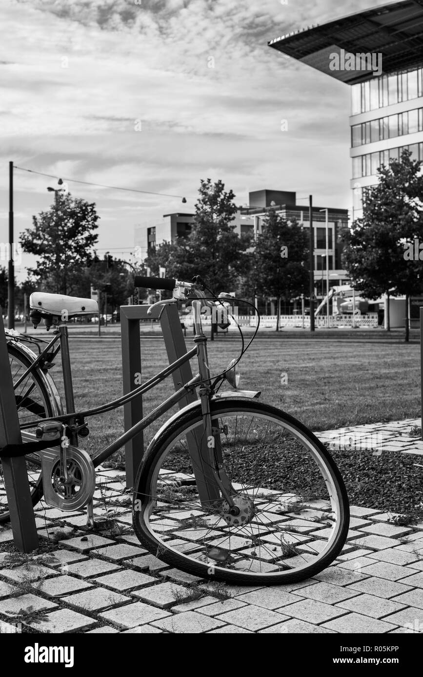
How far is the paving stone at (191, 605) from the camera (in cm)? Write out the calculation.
Edge pixels: (172, 612), (216, 598)
Real size ≈ 18.3 cm
Size in pixels = sqrt((216 - 172)^2 + (612 - 598)^2) = 46 px
Focal length ≈ 780 px
Depth = focal length * real size / size in pixels = 780 * 18.3 / 46 = 310.3 cm
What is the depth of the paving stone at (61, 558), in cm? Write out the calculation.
Edge pixels: (43, 564), (85, 555)
Real size ≈ 20.7 cm
Size in pixels = sqrt((85 - 43)^2 + (564 - 555)^2) = 43 px
Depth = focal length * real size / size in pixels = 780 * 20.7 / 43 = 375.5 cm
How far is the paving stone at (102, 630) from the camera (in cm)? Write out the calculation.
Edge pixels: (88, 631), (119, 630)
Real size ≈ 11.5 cm
Size in pixels = sqrt((119 - 88)^2 + (631 - 630)^2) = 31 px
Depth = focal length * real size / size in pixels = 780 * 11.5 / 31 = 289.4 cm
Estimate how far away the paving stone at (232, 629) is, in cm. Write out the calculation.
Edge pixels: (207, 632), (251, 632)
Real size ≈ 15.6 cm
Size in pixels = 251 - 207 = 44 px
Depth = focal length * real size / size in pixels = 780 * 15.6 / 44 = 276.5 cm
